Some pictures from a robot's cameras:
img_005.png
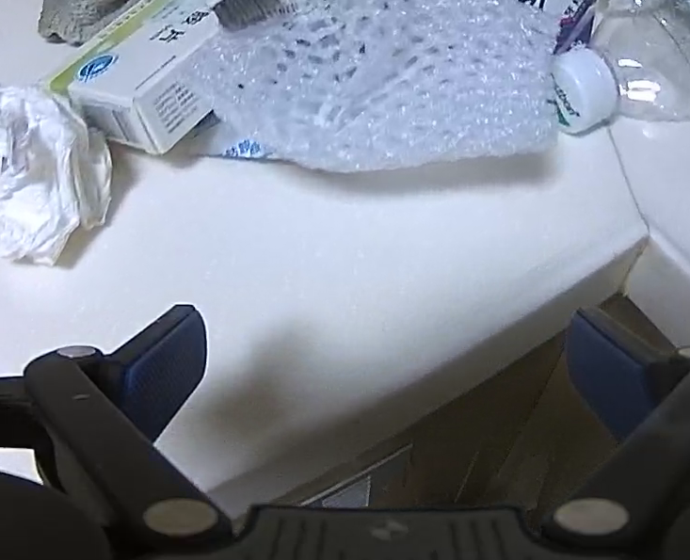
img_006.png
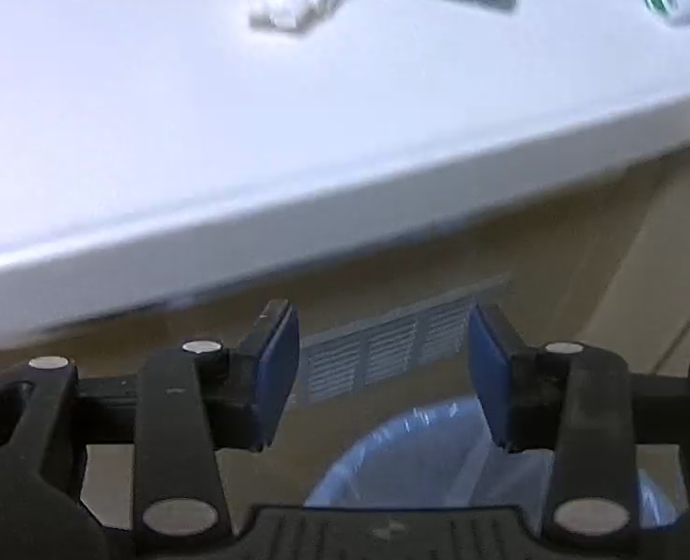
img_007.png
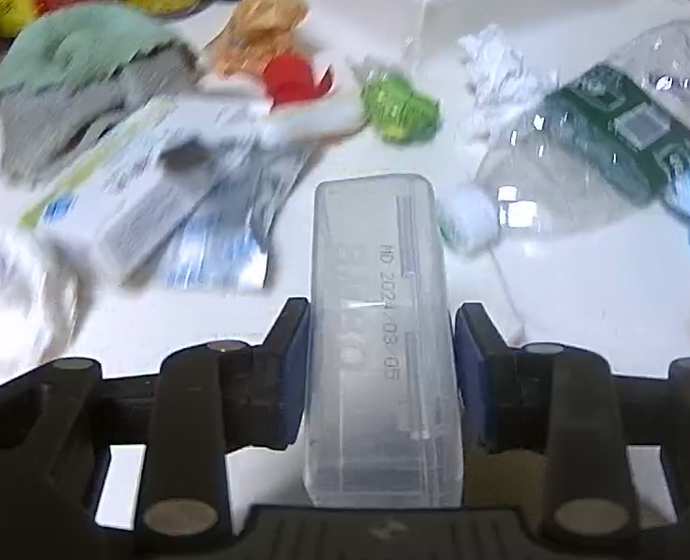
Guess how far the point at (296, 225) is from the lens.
Roughly 358 millimetres.

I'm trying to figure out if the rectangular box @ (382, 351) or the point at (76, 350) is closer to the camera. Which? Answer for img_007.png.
Going with the rectangular box @ (382, 351).

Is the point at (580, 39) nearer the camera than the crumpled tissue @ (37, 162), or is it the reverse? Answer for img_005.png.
Going with the crumpled tissue @ (37, 162).

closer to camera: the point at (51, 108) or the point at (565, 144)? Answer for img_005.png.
I'd say the point at (51, 108).

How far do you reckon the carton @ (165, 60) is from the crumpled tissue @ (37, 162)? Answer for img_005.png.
About 61 millimetres.

